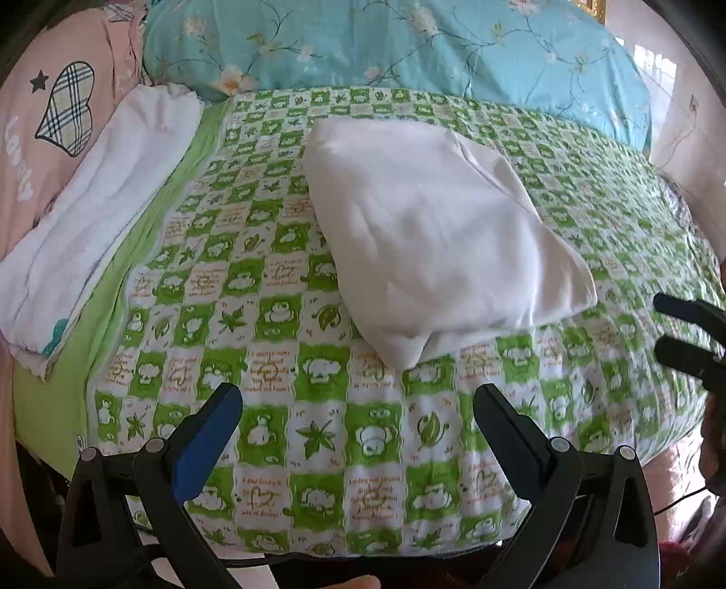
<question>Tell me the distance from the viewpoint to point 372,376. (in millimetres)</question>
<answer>Approximately 196 mm.</answer>
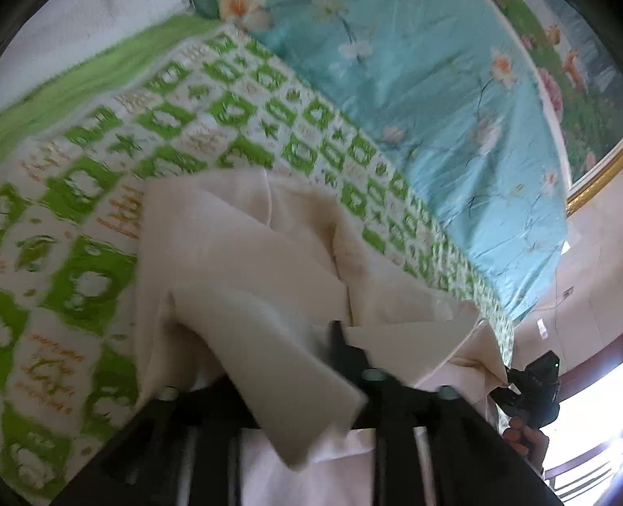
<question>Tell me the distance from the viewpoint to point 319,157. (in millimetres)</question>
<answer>Approximately 257 mm.</answer>
